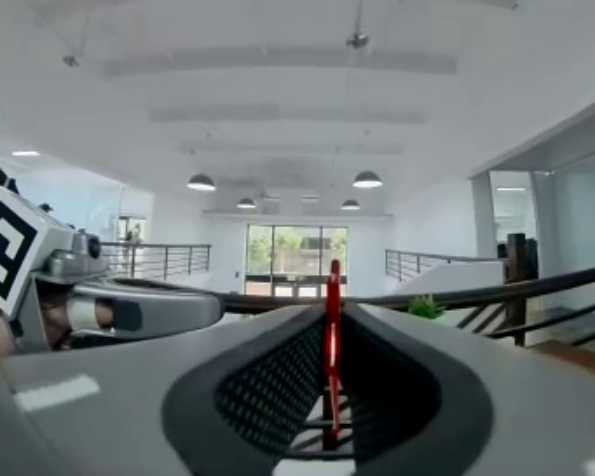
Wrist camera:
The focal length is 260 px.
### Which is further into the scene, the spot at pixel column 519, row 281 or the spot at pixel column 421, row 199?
The spot at pixel column 421, row 199.

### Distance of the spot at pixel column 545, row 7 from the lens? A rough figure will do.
1.1 m.

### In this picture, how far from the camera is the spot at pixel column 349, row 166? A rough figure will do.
6.7 m.

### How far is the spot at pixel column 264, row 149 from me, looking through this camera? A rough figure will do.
6.1 m.

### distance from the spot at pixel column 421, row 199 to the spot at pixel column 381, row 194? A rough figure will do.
2.4 m.

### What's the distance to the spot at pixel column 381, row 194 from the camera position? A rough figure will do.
7.7 m.

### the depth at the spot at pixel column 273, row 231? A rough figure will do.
8.4 m.

